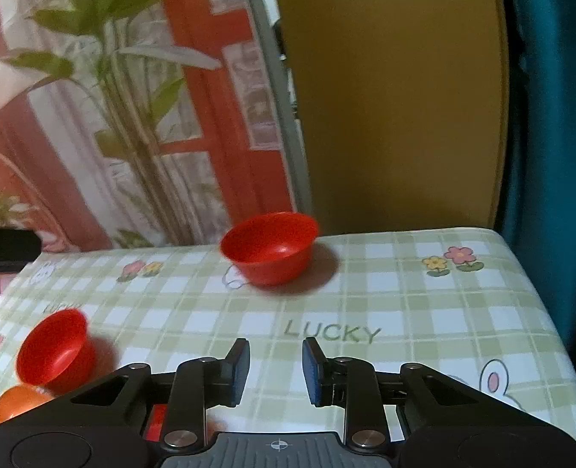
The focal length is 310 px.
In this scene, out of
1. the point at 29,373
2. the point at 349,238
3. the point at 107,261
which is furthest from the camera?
the point at 107,261

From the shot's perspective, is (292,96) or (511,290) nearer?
(511,290)

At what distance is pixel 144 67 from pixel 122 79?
1.59 inches

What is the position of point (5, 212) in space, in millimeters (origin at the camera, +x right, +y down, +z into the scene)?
(-661, -75, 533)

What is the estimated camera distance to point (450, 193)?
43.5 cm

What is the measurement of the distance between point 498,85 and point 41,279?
84.2 cm

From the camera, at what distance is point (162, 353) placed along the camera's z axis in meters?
0.312

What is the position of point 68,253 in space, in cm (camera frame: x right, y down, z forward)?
(-52.0, 3.1, 63.1)

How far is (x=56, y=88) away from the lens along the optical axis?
1.229ft

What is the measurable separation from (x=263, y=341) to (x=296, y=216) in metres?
0.170

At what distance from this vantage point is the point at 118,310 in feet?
1.265

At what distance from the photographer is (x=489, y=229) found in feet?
1.340

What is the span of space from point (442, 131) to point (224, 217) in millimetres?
354

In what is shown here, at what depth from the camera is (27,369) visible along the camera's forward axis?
263mm

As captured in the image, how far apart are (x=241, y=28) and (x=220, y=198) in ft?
0.835

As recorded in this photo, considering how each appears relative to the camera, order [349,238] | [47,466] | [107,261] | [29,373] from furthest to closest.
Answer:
[107,261] → [349,238] → [29,373] → [47,466]

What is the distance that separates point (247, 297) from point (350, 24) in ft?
1.236

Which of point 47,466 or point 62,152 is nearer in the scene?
point 47,466

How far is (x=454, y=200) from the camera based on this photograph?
43.7cm

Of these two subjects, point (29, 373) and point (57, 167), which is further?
point (57, 167)

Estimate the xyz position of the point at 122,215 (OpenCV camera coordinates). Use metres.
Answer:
(-0.307, -0.041, 0.541)

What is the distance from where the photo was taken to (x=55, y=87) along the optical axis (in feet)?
1.224

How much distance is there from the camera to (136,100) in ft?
1.303
